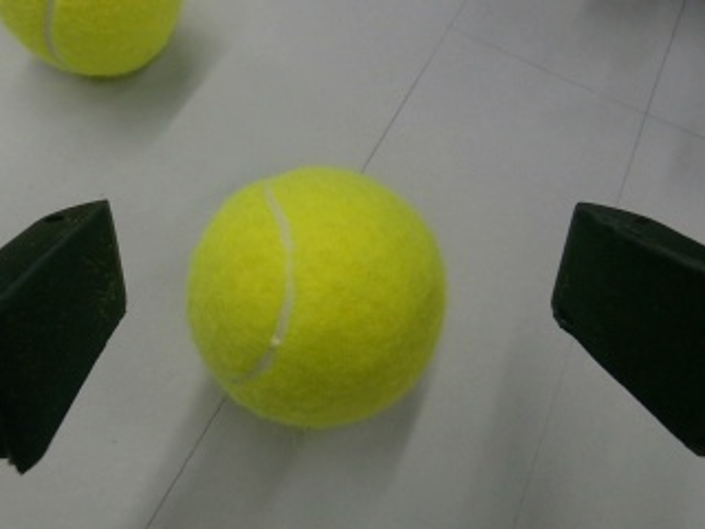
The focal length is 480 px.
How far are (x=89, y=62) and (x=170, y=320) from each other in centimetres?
9.6

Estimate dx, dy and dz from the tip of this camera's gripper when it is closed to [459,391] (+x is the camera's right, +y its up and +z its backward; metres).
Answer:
(0.039, -0.045, -0.049)

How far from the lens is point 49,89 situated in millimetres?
178

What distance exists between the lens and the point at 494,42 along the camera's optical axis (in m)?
0.223

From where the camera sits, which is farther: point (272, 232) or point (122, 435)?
point (122, 435)

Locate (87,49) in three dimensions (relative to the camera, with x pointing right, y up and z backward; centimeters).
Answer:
(-9.0, 7.3, -15.3)

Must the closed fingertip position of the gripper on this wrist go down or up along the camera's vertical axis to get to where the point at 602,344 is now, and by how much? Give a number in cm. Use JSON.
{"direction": "down", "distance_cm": 1.8}

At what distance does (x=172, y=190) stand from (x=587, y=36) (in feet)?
0.661

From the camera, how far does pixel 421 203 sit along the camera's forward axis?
0.183 metres

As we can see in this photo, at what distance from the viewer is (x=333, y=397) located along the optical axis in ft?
0.340

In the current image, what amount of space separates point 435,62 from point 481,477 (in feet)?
0.542

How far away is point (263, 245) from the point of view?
3.93 inches

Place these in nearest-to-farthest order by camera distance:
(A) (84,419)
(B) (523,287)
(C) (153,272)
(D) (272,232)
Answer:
(D) (272,232) < (A) (84,419) < (C) (153,272) < (B) (523,287)

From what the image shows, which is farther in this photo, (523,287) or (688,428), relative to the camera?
(523,287)

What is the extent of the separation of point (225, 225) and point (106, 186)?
0.084m

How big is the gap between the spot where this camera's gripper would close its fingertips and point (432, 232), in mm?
79

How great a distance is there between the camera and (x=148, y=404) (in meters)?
0.139

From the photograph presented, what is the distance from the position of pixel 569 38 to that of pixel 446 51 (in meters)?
0.062

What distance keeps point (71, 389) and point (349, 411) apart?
5.9cm

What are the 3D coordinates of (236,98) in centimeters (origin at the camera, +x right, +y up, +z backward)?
(-4.7, 6.7, -18.9)

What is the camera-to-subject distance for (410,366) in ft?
0.361

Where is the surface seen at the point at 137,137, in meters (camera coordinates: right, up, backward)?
(-0.082, 0.048, -0.175)

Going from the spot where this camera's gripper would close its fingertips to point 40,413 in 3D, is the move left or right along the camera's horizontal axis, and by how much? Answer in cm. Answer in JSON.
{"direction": "left", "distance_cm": 4.0}

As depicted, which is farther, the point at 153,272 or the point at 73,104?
the point at 73,104

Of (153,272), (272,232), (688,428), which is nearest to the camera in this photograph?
(688,428)

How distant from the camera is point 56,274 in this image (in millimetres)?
69

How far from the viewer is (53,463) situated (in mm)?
129
